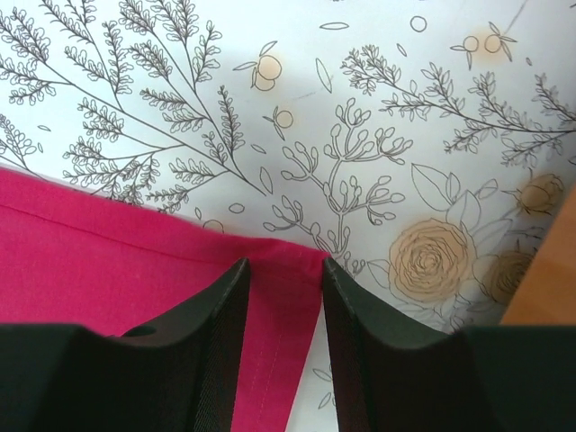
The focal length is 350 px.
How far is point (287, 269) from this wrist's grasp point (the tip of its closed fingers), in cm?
0.5

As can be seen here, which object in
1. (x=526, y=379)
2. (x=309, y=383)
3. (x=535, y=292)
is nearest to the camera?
(x=526, y=379)

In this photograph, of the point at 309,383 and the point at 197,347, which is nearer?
the point at 197,347

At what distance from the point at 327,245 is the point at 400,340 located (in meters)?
0.090

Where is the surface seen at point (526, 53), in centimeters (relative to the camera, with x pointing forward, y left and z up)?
(14.1, -9.6, 6.7)

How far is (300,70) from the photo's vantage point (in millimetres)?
139

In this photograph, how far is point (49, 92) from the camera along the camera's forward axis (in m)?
0.137

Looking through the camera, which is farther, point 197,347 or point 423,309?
point 423,309

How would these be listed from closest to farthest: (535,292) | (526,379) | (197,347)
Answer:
(526,379)
(197,347)
(535,292)

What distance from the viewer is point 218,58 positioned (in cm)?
13.7

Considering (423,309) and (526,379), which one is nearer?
(526,379)

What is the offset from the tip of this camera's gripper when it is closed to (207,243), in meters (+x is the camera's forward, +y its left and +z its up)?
(0.001, 0.033, 0.009)

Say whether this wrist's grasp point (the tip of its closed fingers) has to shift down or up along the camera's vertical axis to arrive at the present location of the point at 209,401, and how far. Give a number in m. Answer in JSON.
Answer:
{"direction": "down", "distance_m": 0.019}

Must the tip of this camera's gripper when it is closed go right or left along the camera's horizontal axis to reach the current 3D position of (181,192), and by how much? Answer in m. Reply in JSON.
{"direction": "left", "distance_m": 0.043}

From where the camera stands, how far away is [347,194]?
150 mm

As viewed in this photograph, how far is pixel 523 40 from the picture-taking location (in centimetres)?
14.0

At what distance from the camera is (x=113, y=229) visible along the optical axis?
148 mm

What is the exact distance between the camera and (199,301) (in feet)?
0.317

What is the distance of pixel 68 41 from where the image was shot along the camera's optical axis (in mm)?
133

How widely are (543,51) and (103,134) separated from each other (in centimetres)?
18.0

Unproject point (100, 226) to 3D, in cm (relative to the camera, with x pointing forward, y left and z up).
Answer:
(14.7, 7.9, -0.3)

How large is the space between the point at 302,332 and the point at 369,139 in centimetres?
9.0

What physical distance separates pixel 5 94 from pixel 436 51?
6.69 inches

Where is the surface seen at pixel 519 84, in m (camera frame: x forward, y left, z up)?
(0.143, -0.095, 0.056)

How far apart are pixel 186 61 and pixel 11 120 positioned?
73 millimetres

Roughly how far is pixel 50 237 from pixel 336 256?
4.79 inches

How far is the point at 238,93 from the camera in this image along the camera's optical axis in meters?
0.140
